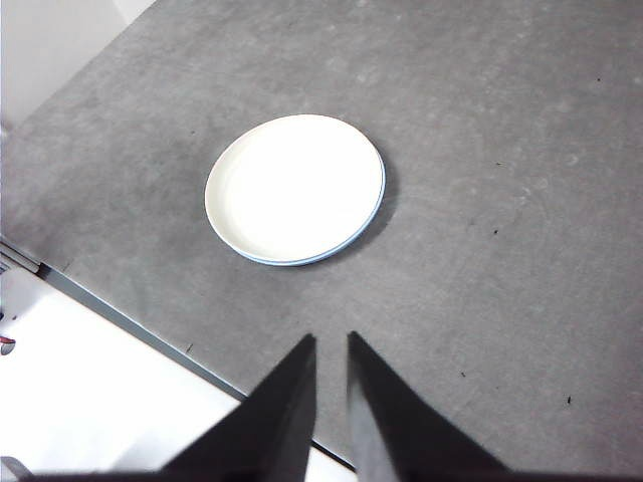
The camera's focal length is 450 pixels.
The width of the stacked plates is 7.8 inches.
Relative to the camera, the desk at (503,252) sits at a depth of 17.2 inches.
